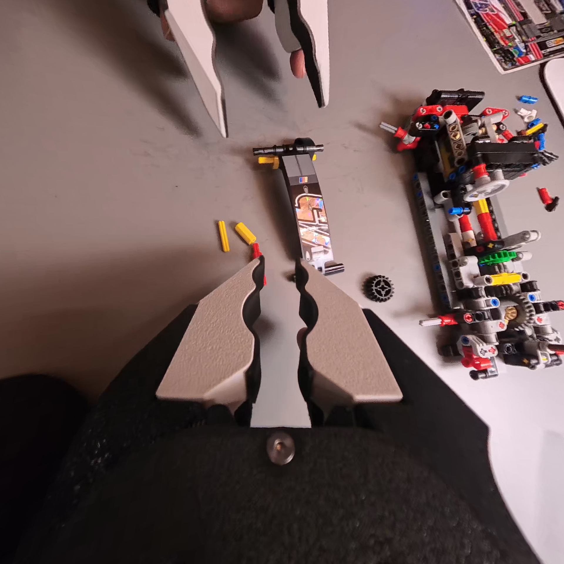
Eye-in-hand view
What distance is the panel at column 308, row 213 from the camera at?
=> I'd say 0.167 meters.
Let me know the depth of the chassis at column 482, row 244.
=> 0.176 meters.
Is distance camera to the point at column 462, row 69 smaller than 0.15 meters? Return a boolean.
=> false
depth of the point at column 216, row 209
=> About 0.180 meters from the camera.
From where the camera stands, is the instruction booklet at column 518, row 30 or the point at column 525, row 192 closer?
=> Pretty sure it's the point at column 525, row 192.
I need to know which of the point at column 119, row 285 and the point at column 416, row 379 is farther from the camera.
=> It would be the point at column 119, row 285.
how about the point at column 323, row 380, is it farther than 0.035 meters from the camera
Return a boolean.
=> true
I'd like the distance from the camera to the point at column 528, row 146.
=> Somewhere near 0.167 meters.
